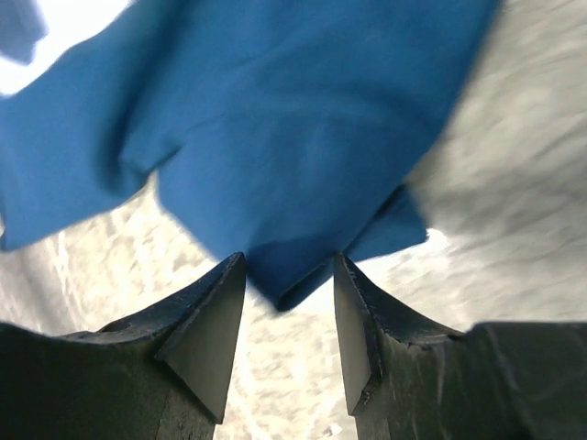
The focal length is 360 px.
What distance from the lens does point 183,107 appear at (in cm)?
21.6

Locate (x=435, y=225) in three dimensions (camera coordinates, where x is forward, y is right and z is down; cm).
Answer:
(16.7, 6.2, 0.3)

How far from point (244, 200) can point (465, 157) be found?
10.3 cm

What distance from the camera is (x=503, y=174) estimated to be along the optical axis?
5.73 inches

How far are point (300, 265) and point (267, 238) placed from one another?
21mm

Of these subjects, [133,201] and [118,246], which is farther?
[118,246]

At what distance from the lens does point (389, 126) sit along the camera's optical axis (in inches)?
6.18

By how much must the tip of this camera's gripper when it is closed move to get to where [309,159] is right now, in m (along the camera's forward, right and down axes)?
(0.018, 0.009, -0.046)

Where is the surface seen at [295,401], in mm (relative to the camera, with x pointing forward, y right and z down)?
(264, -4, 135)

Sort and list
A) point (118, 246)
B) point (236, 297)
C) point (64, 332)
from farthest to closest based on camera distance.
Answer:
point (64, 332) → point (118, 246) → point (236, 297)

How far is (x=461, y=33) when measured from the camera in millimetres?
135

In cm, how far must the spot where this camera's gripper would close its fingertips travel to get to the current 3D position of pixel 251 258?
3.3

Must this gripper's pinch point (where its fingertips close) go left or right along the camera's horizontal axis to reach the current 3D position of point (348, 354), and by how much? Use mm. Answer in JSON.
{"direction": "right", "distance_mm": 19}

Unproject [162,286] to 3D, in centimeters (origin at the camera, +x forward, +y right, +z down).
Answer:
(31.0, -11.9, 5.9)

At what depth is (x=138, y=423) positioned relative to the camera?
0.202ft

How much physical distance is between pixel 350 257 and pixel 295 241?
0.104ft

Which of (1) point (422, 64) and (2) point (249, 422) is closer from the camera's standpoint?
(1) point (422, 64)

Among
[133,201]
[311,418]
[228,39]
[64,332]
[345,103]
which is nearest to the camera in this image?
[345,103]

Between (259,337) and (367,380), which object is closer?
(367,380)

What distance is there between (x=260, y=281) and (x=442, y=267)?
87mm

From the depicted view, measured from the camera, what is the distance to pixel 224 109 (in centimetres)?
19.3

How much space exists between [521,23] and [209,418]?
6.44 inches

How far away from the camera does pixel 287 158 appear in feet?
0.562

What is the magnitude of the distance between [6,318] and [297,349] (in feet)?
2.051

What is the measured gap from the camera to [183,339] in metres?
0.074

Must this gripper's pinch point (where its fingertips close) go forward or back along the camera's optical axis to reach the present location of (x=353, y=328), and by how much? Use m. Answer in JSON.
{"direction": "back", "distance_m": 0.057}

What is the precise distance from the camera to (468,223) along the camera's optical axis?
0.159m
